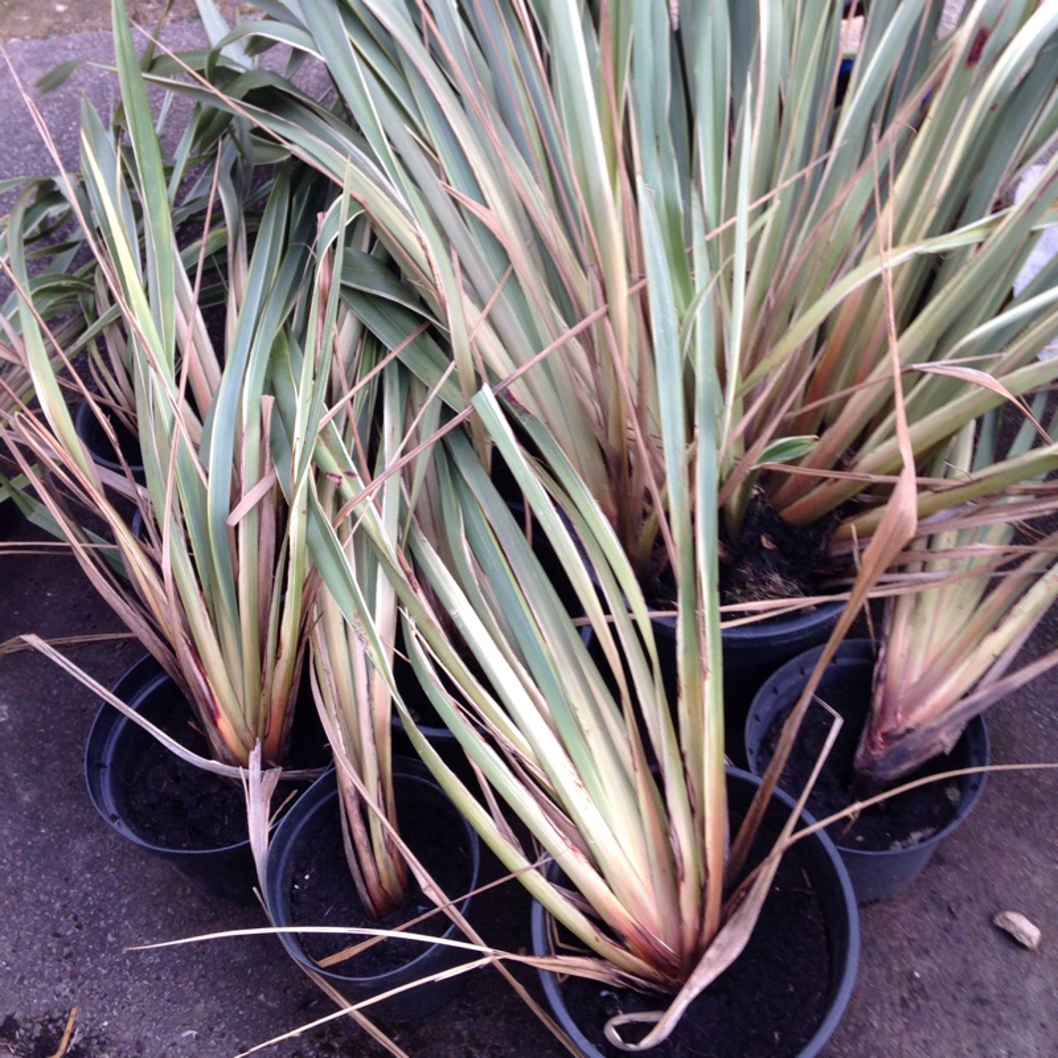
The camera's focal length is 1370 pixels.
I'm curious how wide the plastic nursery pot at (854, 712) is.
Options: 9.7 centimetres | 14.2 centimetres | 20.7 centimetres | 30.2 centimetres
20.7 centimetres
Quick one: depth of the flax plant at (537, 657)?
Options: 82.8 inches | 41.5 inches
41.5 inches
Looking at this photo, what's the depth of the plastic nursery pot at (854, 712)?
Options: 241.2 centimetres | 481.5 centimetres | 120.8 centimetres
120.8 centimetres
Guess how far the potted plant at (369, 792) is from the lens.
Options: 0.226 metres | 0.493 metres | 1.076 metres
1.076 metres
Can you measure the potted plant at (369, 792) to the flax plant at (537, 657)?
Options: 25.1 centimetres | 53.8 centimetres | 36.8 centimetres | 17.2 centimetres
17.2 centimetres
